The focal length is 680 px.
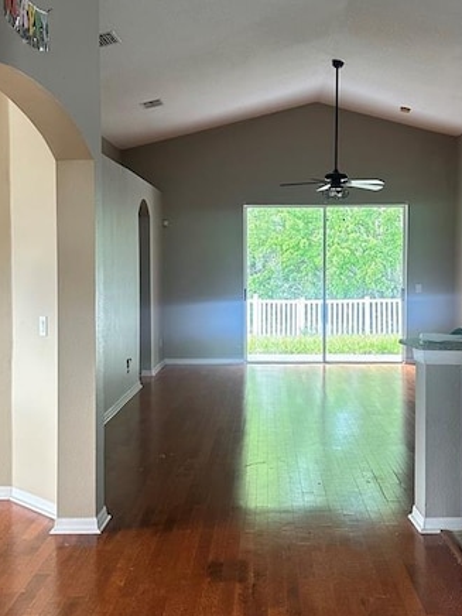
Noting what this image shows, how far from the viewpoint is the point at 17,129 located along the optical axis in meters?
3.94

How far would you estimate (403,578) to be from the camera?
10.0 ft

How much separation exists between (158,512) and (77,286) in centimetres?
138

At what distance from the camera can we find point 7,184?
158 inches

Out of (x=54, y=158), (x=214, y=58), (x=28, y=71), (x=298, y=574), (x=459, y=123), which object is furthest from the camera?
(x=459, y=123)

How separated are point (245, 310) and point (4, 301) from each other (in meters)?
5.77

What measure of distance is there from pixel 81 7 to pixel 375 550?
3.00 meters

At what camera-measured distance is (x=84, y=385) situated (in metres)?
3.66

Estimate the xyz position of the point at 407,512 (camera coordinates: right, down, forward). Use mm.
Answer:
(1000, 1149, 3829)

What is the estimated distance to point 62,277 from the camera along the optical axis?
3642mm

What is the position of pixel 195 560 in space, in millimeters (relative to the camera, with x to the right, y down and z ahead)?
(-162, 1201, 3321)

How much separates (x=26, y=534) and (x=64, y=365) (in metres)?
0.90

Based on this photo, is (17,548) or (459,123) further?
(459,123)

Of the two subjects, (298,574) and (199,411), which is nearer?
(298,574)

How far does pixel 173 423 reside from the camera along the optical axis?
6.15 m

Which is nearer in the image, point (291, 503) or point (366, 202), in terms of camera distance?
point (291, 503)

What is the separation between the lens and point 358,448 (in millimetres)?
5156

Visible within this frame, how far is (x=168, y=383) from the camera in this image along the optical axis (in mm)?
8154

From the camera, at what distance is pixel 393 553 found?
3320 mm

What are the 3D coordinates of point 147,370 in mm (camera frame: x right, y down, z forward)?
(-1034, 784, 8730)

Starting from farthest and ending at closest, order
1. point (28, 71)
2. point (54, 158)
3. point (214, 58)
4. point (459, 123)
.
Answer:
point (459, 123)
point (214, 58)
point (54, 158)
point (28, 71)

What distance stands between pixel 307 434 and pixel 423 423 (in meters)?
2.14

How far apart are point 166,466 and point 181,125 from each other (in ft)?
16.9
